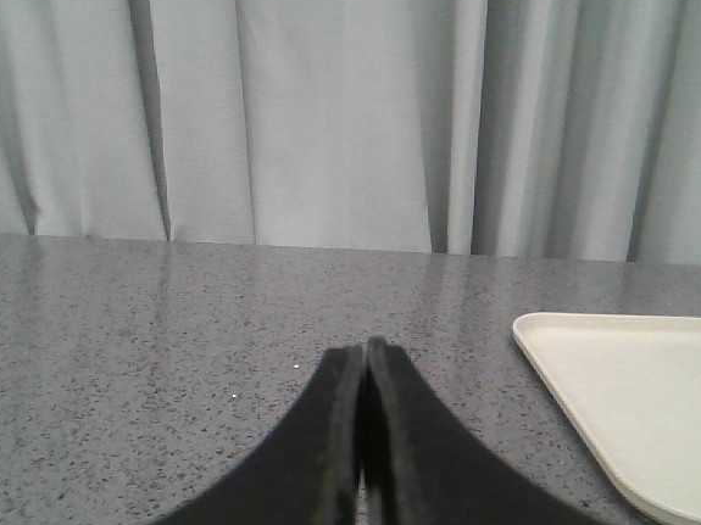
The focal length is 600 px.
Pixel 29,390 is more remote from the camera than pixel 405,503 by 0.270m.
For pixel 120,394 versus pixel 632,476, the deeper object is pixel 120,394.
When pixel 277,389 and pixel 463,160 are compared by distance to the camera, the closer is pixel 277,389.
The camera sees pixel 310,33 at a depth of 0.588m.
